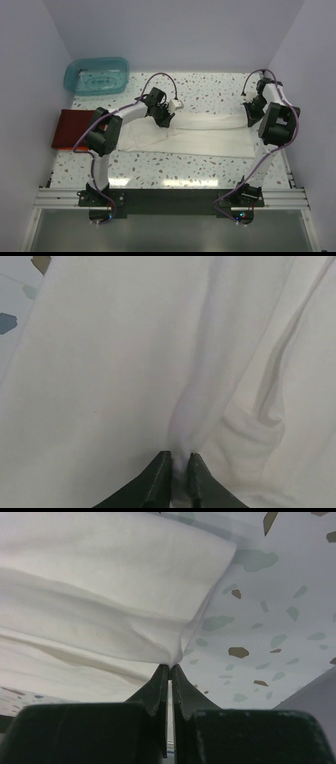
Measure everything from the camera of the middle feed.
What distance lies between the white cloth at x=105, y=367 and the tips of the gripper?
About 6.2 centimetres

